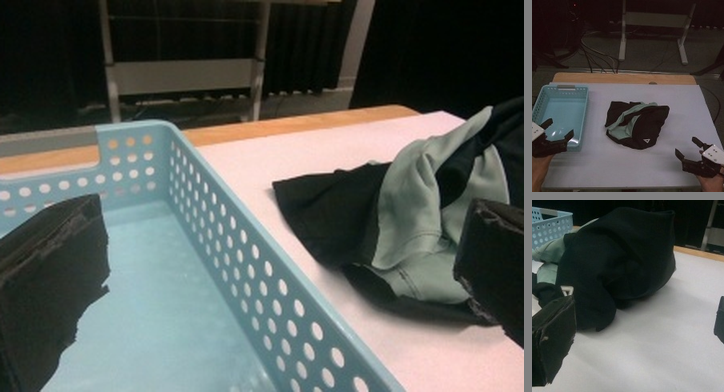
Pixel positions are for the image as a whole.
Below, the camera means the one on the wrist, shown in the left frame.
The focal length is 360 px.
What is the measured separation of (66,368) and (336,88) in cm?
284.3

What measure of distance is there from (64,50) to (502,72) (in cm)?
155.1

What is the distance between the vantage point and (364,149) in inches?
20.19

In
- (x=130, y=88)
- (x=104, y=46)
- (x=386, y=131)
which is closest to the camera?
(x=386, y=131)

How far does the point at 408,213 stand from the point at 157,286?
7.76 inches

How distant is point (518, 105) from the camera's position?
0.319 meters

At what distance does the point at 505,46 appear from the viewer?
3.525ft

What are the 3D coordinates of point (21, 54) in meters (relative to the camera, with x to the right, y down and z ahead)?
(-1.000, -0.591, 1.430)

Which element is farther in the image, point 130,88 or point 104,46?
point 130,88

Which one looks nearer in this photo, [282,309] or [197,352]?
[282,309]

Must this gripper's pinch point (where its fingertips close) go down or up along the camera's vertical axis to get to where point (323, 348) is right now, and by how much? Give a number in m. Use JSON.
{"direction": "down", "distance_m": 0.064}

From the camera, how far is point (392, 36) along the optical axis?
144.7cm

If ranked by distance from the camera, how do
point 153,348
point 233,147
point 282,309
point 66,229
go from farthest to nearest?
point 233,147 > point 153,348 > point 282,309 > point 66,229

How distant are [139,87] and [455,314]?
1.717 m

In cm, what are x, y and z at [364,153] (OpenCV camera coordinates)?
(14.1, -5.8, 49.9)

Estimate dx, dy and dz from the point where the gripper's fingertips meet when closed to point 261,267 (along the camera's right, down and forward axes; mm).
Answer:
(-6, 34, 93)

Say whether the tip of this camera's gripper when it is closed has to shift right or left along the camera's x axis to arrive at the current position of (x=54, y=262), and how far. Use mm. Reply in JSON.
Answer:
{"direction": "left", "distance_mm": 44}

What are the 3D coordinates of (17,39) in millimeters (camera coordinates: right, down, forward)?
(-1001, -640, 1402)

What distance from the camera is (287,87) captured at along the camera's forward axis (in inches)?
98.72

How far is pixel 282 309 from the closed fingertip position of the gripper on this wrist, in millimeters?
95

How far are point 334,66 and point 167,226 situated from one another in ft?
8.406

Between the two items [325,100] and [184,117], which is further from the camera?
[325,100]

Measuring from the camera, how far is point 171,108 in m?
2.156

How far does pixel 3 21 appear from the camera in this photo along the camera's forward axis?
1.380 metres

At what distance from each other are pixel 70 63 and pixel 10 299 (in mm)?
1665

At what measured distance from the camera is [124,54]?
1645 mm

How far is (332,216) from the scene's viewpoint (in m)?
0.344
